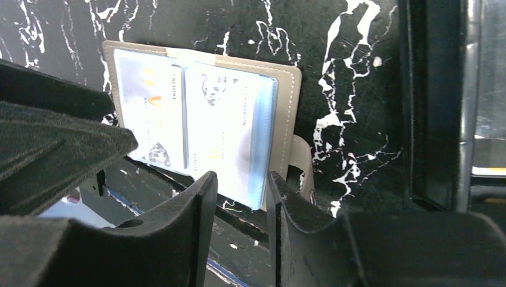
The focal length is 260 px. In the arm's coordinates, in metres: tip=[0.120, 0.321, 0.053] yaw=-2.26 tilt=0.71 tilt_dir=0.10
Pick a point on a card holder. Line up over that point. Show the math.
Card holder: at (225, 119)
Going straight down, the gripper lands at: (262, 159)
Offset right in the image: about -0.027 m
Offset up in the image: about 0.023 m
Image right, in the arm's axes = (cos(yaw), sin(yaw)) = (cos(-2.26), sin(-2.26)) = (-0.636, -0.772)
Image up, in the arm's axes = (-sin(yaw), cos(yaw)) = (0.772, -0.636)
Move = offset right * image right + offset up * image up = -0.027 * (-0.636, -0.772) + 0.023 * (0.772, -0.636) = (0.035, 0.006) m
Target = tip + move = (0.120, 0.321) + (0.035, 0.006) = (0.155, 0.327) m
Length of the move = sqrt(0.035^2 + 0.006^2) = 0.036 m
Already lined up (within 0.02 m)? 0.036 >= 0.02, so no
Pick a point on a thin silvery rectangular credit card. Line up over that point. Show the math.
Thin silvery rectangular credit card: at (150, 77)
Going straight down, the gripper lands at: (262, 159)
Offset right in the image: about -0.091 m
Offset up in the image: about 0.047 m
Image right, in the arm's axes = (cos(yaw), sin(yaw)) = (cos(-2.26), sin(-2.26)) = (-0.636, -0.772)
Image up, in the arm's axes = (-sin(yaw), cos(yaw)) = (0.772, -0.636)
Move = offset right * image right + offset up * image up = -0.091 * (-0.636, -0.772) + 0.047 * (0.772, -0.636) = (0.094, 0.040) m
Target = tip + move = (0.120, 0.321) + (0.094, 0.040) = (0.214, 0.361) m
Length of the move = sqrt(0.094^2 + 0.040^2) = 0.102 m
Already lined up (within 0.02 m)? 0.102 >= 0.02, so no
